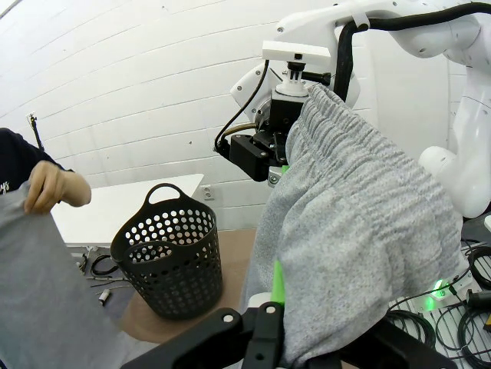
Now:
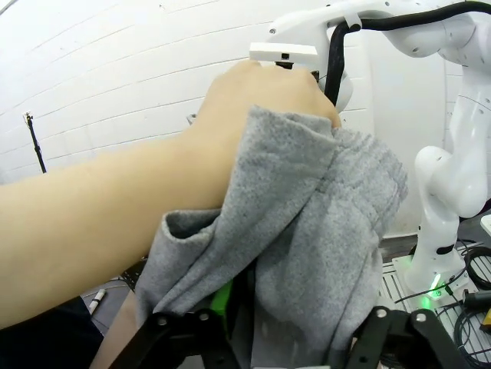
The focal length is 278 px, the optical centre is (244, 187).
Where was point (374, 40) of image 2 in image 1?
[377, 39]
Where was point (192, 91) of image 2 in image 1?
[196, 91]
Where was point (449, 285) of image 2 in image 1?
[453, 285]
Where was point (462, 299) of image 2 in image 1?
[466, 299]
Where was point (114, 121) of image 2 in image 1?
[119, 122]
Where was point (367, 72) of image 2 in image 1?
[371, 72]
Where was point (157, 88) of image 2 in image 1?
[161, 88]
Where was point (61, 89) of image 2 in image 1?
[65, 90]
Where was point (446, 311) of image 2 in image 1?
[449, 311]
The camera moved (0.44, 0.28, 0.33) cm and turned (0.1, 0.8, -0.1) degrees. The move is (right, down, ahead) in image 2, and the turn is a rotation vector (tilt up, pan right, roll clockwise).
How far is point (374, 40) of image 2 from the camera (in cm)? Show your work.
Same point in image 1: (377, 39)
Lens distortion: too large to triangulate
Depth ≈ 137.8 cm
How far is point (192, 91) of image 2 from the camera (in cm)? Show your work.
Same point in image 1: (196, 91)
Lens distortion: too large to triangulate
Depth ≈ 162.5 cm
